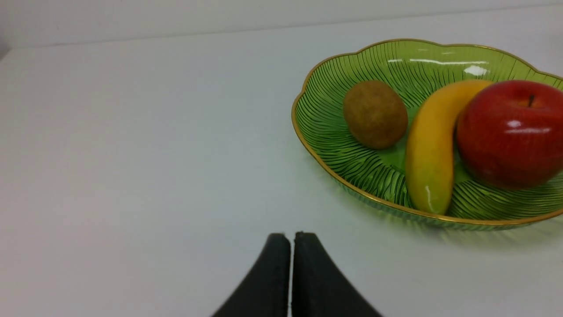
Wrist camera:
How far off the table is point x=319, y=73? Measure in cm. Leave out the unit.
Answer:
4.6
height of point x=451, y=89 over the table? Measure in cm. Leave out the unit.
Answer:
4.2
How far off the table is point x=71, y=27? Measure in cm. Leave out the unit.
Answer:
2.3
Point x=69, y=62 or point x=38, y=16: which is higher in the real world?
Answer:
point x=38, y=16
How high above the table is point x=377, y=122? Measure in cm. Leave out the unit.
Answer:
4.2
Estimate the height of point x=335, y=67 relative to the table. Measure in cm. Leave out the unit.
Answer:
4.4
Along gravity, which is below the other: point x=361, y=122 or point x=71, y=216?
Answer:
point x=71, y=216
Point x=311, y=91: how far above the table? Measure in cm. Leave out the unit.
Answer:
4.2
